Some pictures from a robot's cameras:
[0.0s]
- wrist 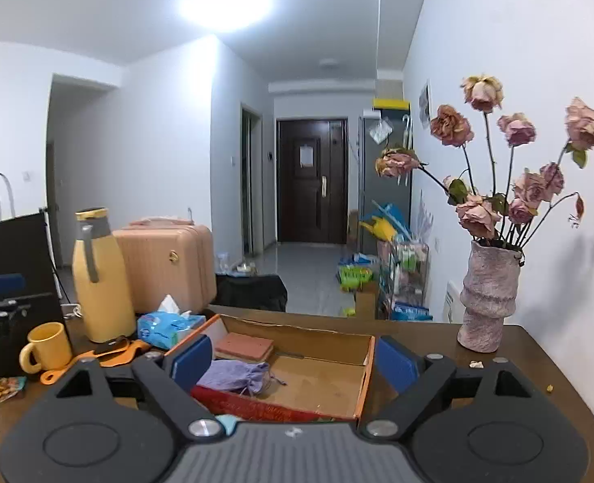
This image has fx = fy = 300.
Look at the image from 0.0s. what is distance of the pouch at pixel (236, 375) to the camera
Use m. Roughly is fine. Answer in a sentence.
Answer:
The depth of the pouch at pixel (236, 375) is 0.5 m.
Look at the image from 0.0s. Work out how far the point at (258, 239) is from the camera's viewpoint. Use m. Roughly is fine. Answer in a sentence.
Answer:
The distance between the camera and the point at (258, 239) comes out to 4.4 m.
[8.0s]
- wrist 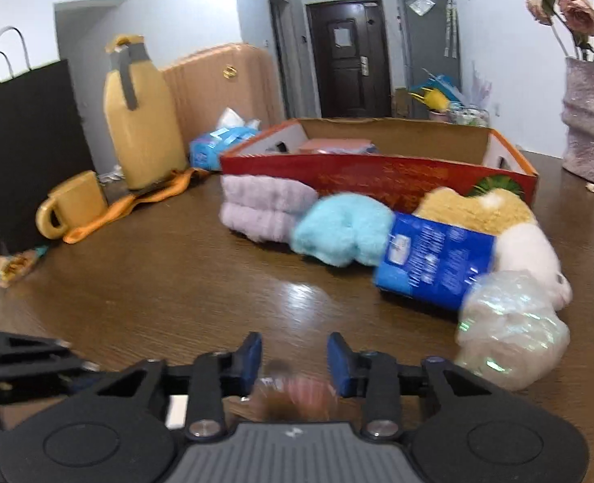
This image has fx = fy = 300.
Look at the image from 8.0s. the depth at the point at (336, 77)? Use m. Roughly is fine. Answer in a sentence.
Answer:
The camera is separated from the point at (336, 77) by 4.2 m.
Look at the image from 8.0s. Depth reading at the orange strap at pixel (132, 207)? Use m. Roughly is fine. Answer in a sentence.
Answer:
The depth of the orange strap at pixel (132, 207) is 0.4 m.
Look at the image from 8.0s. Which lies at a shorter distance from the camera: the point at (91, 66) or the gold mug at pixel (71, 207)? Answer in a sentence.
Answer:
Weighing the point at (91, 66) against the gold mug at pixel (71, 207) for camera distance, the nearer is the gold mug at pixel (71, 207).
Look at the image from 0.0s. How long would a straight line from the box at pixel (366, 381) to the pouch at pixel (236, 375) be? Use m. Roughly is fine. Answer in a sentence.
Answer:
As the crow flies, the box at pixel (366, 381) to the pouch at pixel (236, 375) is 0.2 m.
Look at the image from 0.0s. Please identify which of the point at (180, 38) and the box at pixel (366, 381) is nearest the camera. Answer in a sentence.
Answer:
Of the point at (180, 38) and the box at pixel (366, 381), the one in front from the camera's view is the box at pixel (366, 381).
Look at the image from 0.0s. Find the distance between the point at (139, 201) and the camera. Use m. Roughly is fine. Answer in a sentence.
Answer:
Judging by eye, the point at (139, 201) is 3.1 m from the camera.
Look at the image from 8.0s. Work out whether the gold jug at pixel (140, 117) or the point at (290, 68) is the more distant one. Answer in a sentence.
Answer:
Of the gold jug at pixel (140, 117) and the point at (290, 68), the more distant from the viewpoint is the point at (290, 68).
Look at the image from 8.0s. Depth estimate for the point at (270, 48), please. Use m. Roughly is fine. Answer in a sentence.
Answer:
Seen from the camera, the point at (270, 48) lies at a depth of 2.9 m.
